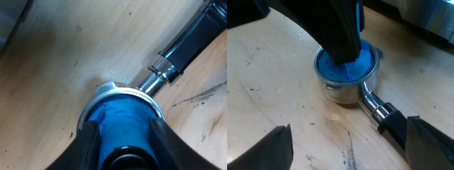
I want the one farther from the camera, pixel [190, 30] or the blue tamper @ [120, 116].
Pixel [190, 30]
Find the depth of pixel [11, 49]. [m]
~0.158 m
Between the blue tamper @ [120, 116] and the metal holder @ [106, 90], what's the distance, in m?
~0.026 m
So which is further, pixel [147, 49] or the metal holder @ [106, 90]?
Pixel [147, 49]
What is the distance between the camera and pixel [199, 46], in m?
~0.160 m
Estimate, in the real 3D scene, the distance from pixel [147, 49] to pixel [11, 49]. [m]
~0.104 m
